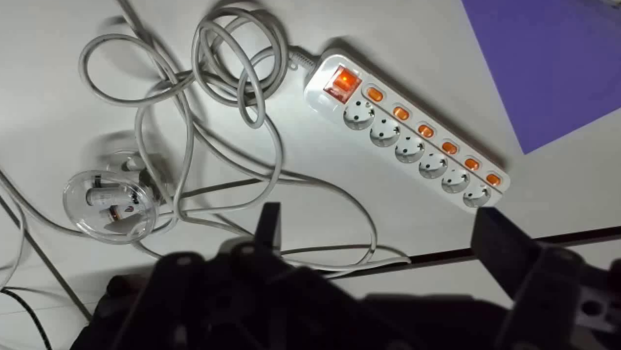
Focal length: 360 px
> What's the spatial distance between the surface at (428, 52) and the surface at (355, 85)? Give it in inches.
4.1 inches
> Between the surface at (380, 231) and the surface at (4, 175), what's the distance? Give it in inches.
22.6 inches
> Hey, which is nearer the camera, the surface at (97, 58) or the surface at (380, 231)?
the surface at (97, 58)
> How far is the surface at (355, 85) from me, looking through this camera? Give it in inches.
16.9 inches
